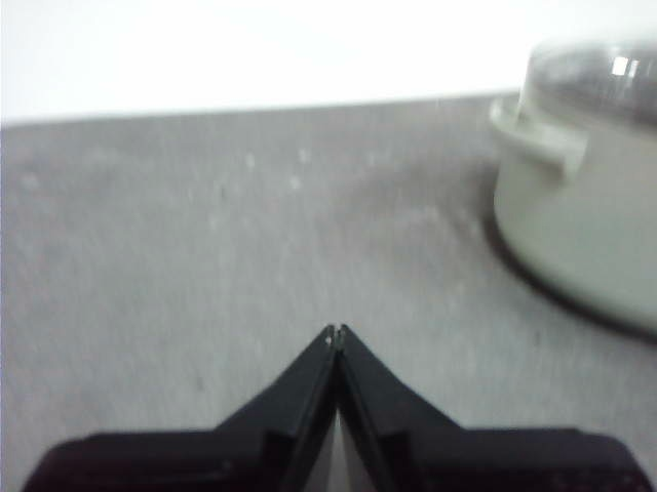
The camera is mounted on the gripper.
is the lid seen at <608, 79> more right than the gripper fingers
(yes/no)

Yes

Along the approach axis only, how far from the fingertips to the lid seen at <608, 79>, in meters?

~0.306 meters

